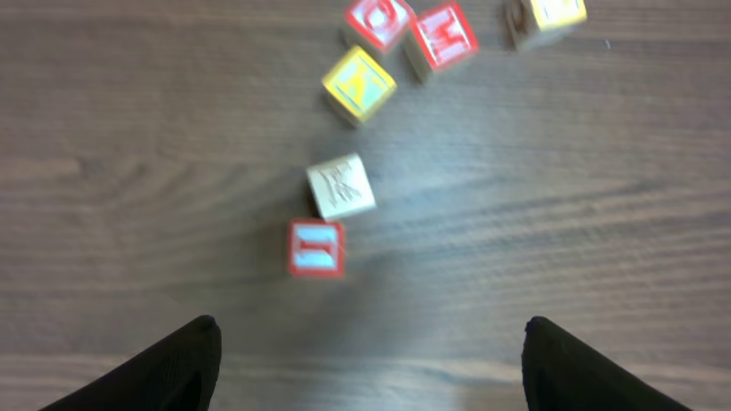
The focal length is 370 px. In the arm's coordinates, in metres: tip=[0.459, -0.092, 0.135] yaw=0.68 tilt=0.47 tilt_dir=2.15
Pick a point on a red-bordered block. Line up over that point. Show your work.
Red-bordered block: at (315, 235)
Spot straight below the gripper: (353, 263)
Gap right in the picture ≈ -0.022 m
Gap up in the picture ≈ 0.019 m
Picture right, in the arm's axes = (cos(yaw), sin(yaw)) = (cos(0.68), sin(0.68)) = (0.778, 0.629)
Picture up, in the arm's axes = (-sin(yaw), cos(yaw)) = (-0.629, 0.778)
Move = gap right × picture right + gap up × picture up = -0.022 × (0.778, 0.629) + 0.019 × (-0.629, 0.778) = (-0.029, 0.001) m
New position = tip + move = (0.459, -0.092) + (-0.029, 0.001) = (0.430, -0.091) m
Distance to move = √((-0.029)² + 0.001²) = 0.029 m
Already lined up (within 0.02 m)? 0.029 ≥ 0.02, so no
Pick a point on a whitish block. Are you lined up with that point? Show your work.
Whitish block: at (338, 178)
Spot straight below the gripper: (353, 263)
Gap right in the picture ≈ -0.010 m
Gap up in the picture ≈ 0.050 m
Picture right, in the arm's axes = (cos(yaw), sin(yaw)) = (cos(0.68), sin(0.68)) = (0.778, 0.629)
Picture up, in the arm's axes = (-sin(yaw), cos(yaw)) = (-0.629, 0.778)
Move = gap right × picture right + gap up × picture up = -0.010 × (0.778, 0.629) + 0.050 × (-0.629, 0.778) = (-0.039, 0.033) m
New position = tip + move = (0.459, -0.092) + (-0.039, 0.033) = (0.420, -0.059) m
Distance to move = √((-0.039)² + 0.033²) = 0.051 m
Lined up (within 0.02 m)? 0.051 ≥ 0.02, so no
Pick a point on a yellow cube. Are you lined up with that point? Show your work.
Yellow cube: at (359, 85)
Spot straight below the gripper: (353, 263)
Gap right in the picture ≈ 0.001 m
Gap up in the picture ≈ 0.102 m
Picture right, in the arm's axes = (cos(yaw), sin(yaw)) = (cos(0.68), sin(0.68)) = (0.778, 0.629)
Picture up, in the arm's axes = (-sin(yaw), cos(yaw)) = (-0.629, 0.778)
Move = gap right × picture right + gap up × picture up = 0.001 × (0.778, 0.629) + 0.102 × (-0.629, 0.778) = (-0.063, 0.080) m
New position = tip + move = (0.459, -0.092) + (-0.063, 0.080) = (0.396, -0.012) m
Distance to move = √((-0.063)² + 0.080²) = 0.102 m
Lined up (within 0.02 m)? 0.102 ≥ 0.02, so no
